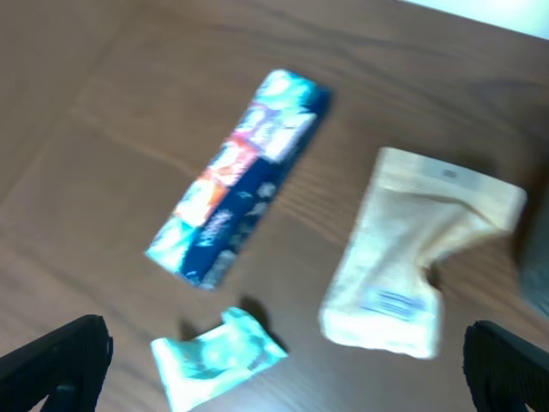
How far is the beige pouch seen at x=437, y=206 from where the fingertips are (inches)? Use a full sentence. From the end effector fingertips to the beige pouch seen at x=437, y=206 it is 13.2 inches.
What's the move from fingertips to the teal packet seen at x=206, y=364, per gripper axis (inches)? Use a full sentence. In gripper coordinates, the offset from the fingertips to the teal packet seen at x=206, y=364 is 3.3 inches left, 9.7 inches down and 8.0 inches forward.
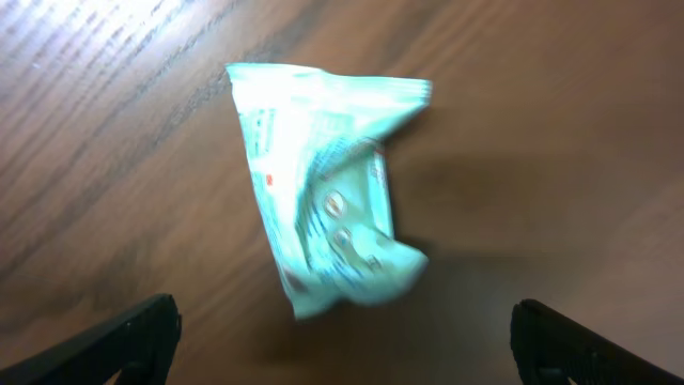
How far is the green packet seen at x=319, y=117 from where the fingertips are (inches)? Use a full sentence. From the end effector fingertips to the green packet seen at x=319, y=117 it is 2.8 inches.
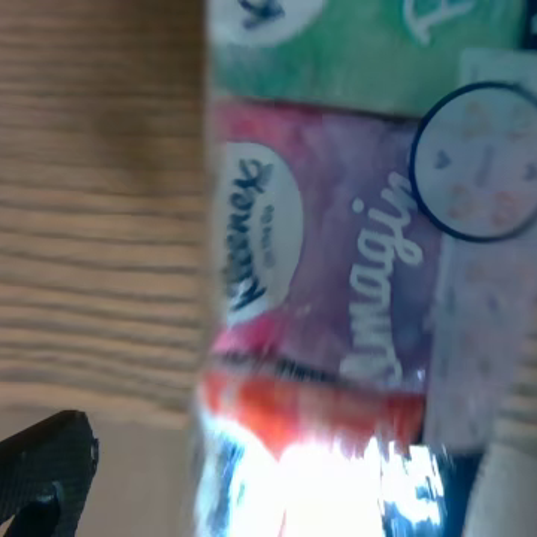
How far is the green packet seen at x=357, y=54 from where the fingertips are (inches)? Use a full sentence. From the end effector fingertips to the green packet seen at x=357, y=54 it is 2.8 inches.
